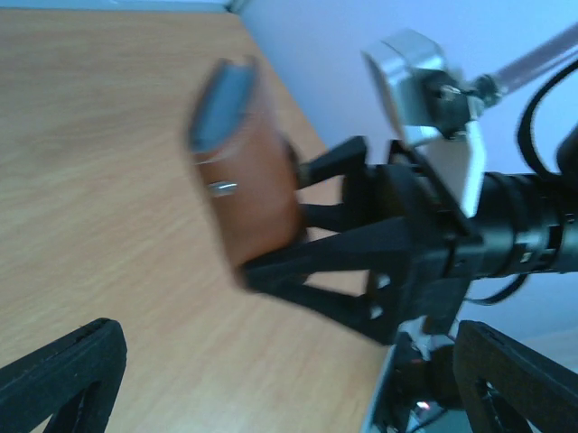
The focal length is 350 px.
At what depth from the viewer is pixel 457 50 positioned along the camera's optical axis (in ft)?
2.009

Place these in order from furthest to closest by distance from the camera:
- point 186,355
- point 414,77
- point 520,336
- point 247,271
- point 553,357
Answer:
point 520,336, point 553,357, point 186,355, point 247,271, point 414,77

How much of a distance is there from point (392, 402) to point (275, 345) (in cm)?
24.4

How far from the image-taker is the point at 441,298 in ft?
0.518

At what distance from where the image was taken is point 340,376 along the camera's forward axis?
1.722ft

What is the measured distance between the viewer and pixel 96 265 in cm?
35.5

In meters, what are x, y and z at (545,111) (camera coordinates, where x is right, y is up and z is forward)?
(0.432, 0.171, 0.584)

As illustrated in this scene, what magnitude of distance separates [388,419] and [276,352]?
0.768 feet

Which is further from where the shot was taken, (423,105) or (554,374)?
(423,105)

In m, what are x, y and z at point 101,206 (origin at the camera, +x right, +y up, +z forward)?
(-0.201, 0.009, 0.383)

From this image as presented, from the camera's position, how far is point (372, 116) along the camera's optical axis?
72.6 centimetres

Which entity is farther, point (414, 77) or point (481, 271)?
point (481, 271)

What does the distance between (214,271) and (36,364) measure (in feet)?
1.264

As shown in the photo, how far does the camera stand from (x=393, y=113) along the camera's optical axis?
148mm

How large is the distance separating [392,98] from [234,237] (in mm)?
87

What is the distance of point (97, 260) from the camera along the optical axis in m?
0.358

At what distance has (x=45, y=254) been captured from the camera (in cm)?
32.9

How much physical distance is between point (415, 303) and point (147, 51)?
1.753ft

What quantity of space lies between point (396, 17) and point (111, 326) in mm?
709

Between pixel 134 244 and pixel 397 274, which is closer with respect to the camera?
pixel 397 274

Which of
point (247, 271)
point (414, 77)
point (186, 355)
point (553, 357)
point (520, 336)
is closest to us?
point (414, 77)

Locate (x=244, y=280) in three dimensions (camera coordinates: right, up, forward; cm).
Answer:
(-2.0, -3.1, 16.5)

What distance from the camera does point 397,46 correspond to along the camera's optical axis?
14.6 cm
